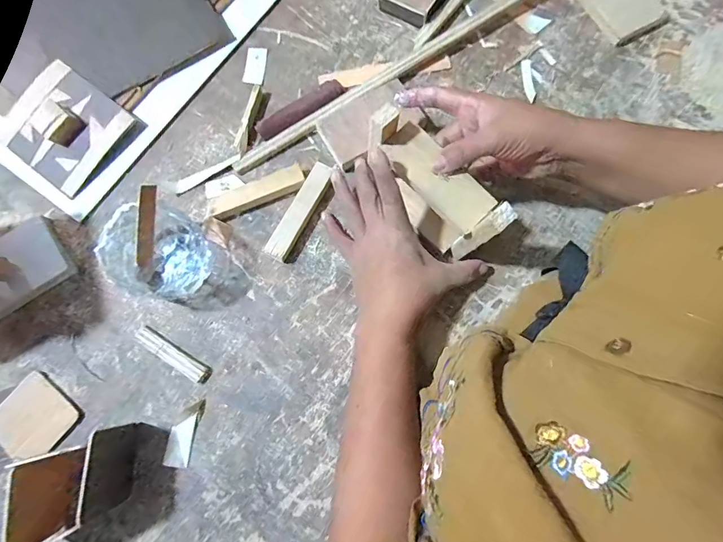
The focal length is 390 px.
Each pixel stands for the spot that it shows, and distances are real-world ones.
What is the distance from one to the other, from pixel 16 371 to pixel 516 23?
658mm

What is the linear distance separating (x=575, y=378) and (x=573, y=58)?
0.421 m

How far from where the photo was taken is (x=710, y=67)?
43.7cm

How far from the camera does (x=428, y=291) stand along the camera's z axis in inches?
14.08

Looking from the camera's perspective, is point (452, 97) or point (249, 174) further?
point (249, 174)

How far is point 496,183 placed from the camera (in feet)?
1.374

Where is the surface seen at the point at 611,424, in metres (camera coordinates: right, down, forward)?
(0.101, 0.062, 0.157)

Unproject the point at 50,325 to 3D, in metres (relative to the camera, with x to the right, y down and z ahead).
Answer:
(-0.315, 0.056, 0.397)

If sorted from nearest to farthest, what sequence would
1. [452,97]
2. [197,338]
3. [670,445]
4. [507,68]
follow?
[670,445], [452,97], [197,338], [507,68]

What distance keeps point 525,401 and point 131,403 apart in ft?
1.185

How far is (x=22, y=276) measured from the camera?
1.285ft

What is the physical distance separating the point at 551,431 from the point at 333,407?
0.790 feet

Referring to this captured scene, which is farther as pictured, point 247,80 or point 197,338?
point 247,80

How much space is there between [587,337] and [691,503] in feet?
0.325

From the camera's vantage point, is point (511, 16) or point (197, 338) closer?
point (197, 338)

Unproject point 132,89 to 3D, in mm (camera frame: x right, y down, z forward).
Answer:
(-259, -205, 443)

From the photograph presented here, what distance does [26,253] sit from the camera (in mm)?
400

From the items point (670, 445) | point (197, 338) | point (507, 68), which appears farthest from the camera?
point (507, 68)

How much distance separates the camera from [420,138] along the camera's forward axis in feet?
1.132

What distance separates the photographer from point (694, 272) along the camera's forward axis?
0.609 feet

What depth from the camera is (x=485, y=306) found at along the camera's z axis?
393 millimetres

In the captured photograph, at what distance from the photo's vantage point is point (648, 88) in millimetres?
436

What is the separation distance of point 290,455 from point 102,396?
0.194 meters
